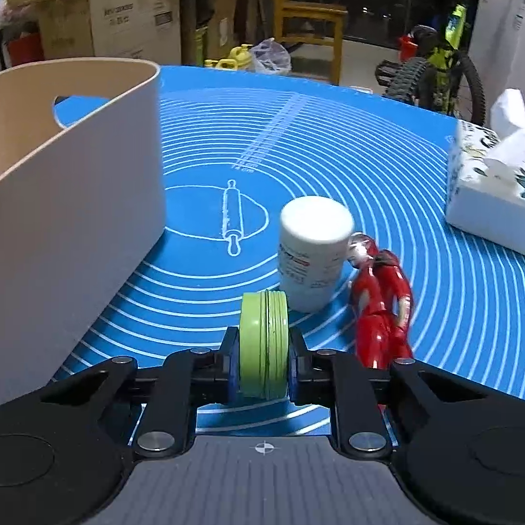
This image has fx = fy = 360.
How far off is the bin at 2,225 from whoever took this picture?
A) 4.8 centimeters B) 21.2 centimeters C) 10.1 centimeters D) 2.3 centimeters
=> C)
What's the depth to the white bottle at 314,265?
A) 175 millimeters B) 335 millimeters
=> A)
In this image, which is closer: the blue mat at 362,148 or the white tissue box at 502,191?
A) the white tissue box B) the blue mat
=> A)
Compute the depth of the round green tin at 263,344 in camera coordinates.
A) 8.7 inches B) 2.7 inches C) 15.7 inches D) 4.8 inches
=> D)
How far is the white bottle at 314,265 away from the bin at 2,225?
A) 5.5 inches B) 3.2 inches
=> A)
